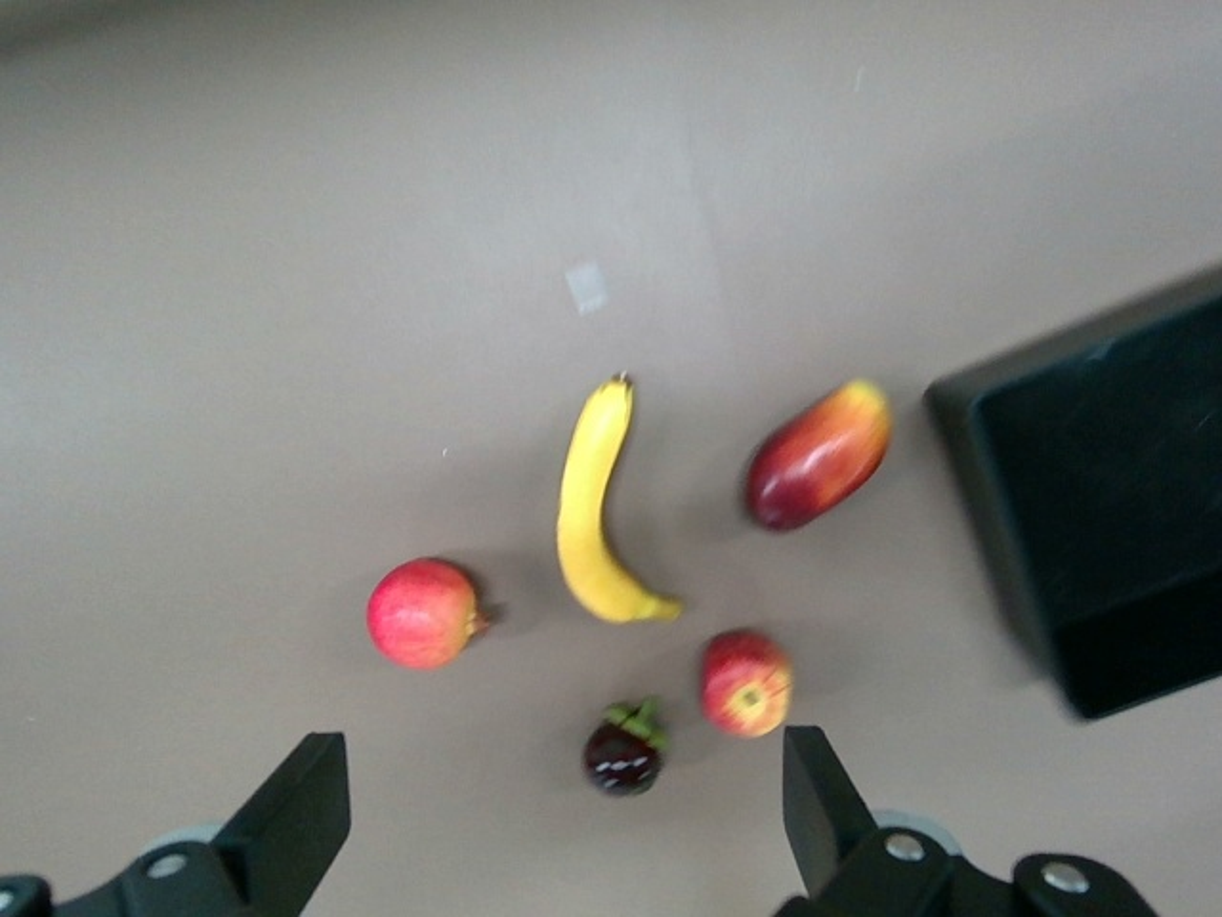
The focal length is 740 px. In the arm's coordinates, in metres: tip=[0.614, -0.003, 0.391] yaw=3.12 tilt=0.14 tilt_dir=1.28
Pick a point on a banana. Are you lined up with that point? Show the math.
Banana: at (596, 505)
Going straight down, the gripper lands at: (621, 439)
Offset right in the image ≈ -0.019 m
Offset up in the image ≈ -0.046 m
Image right, in the arm's axes = (cos(yaw), sin(yaw)) = (cos(3.12), sin(3.12)) = (-1.000, 0.022)
Image up, in the arm's axes = (-sin(yaw), cos(yaw)) = (-0.022, -1.000)
Move = offset right × image right + offset up × image up = -0.019 × (-1.000, 0.022) + (-0.046) × (-0.022, -1.000) = (0.020, 0.046) m
New position = tip + move = (0.614, -0.003) + (0.020, 0.046) = (0.634, 0.043) m
Distance to move = √(0.020² + 0.046²) = 0.050 m
Lined up (within 0.02 m)? 0.050 ≥ 0.02, so no
